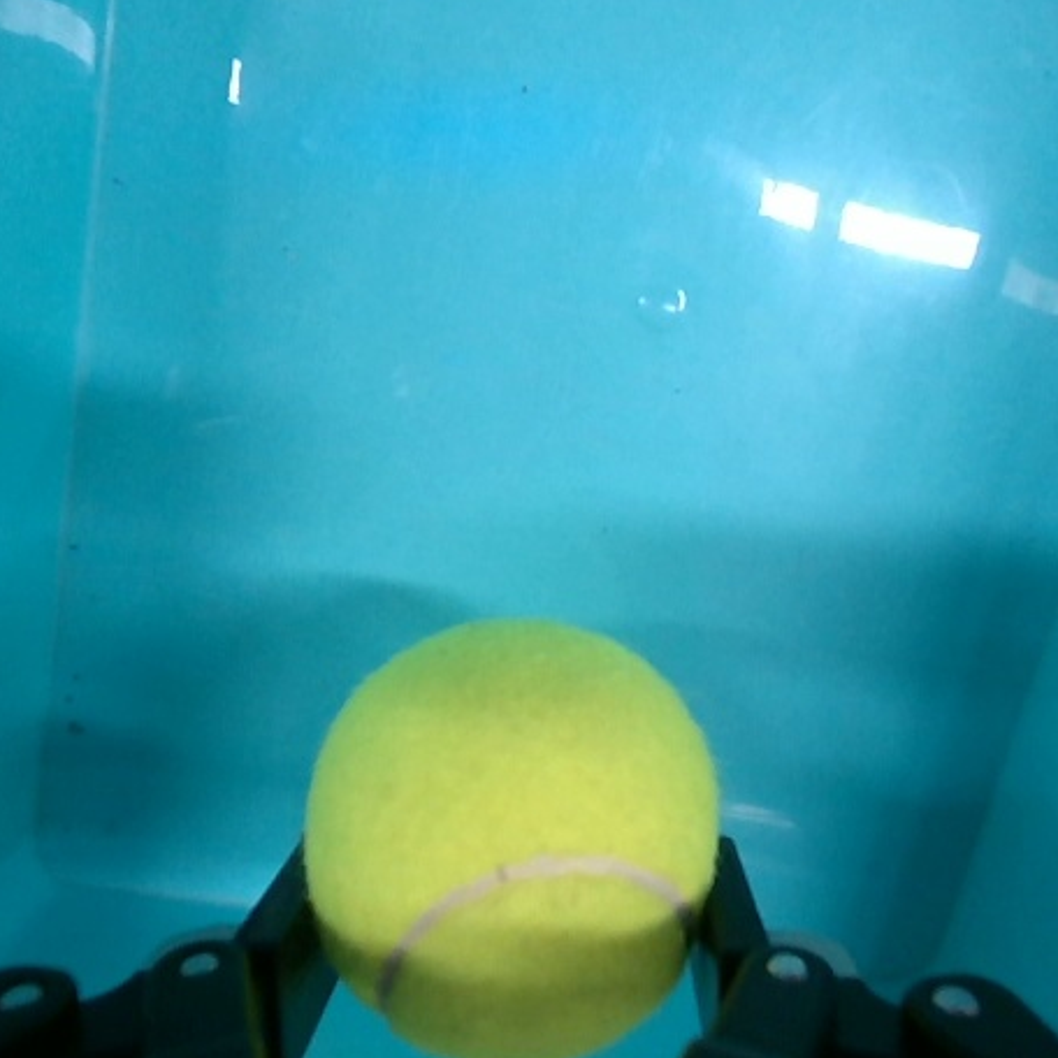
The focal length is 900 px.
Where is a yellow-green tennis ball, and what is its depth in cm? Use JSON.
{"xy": [513, 817], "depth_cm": 12.2}
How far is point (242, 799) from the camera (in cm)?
20.0
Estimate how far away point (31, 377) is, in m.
0.160
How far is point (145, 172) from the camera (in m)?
0.167
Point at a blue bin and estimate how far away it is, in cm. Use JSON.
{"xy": [838, 351], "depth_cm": 19.0}
